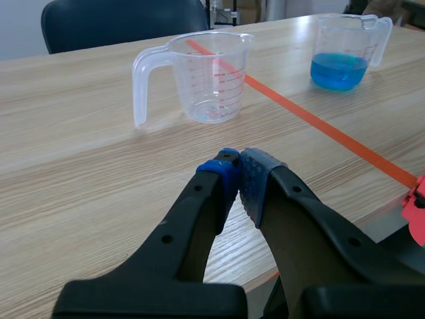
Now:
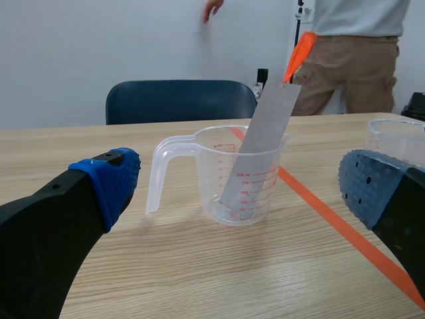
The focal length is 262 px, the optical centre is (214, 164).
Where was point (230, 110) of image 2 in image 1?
[180, 24]
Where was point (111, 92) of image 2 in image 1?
[44, 14]
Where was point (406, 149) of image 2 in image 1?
[347, 40]
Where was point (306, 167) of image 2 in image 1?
[265, 70]
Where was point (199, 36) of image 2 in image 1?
out of view
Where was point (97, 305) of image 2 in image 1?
[126, 192]
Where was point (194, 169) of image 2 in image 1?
[164, 85]
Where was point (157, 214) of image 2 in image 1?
[146, 125]
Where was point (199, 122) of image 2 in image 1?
[153, 40]
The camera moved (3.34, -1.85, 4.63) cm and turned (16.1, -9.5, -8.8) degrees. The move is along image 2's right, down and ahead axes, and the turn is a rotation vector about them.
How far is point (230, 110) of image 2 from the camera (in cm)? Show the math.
Match in image 1: (180, 24)
Lens distortion: small
Without the rotation = (180, 24) rotated by (-16.1, 9.5, 8.8) degrees = (239, 108)
Shift in x = 239 − 230 = 9 px, too small to triangulate
Depth ≈ 77.2 cm
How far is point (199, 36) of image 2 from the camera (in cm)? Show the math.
Match in image 1: out of view, so can't triangulate
Depth ≈ 112.2 cm
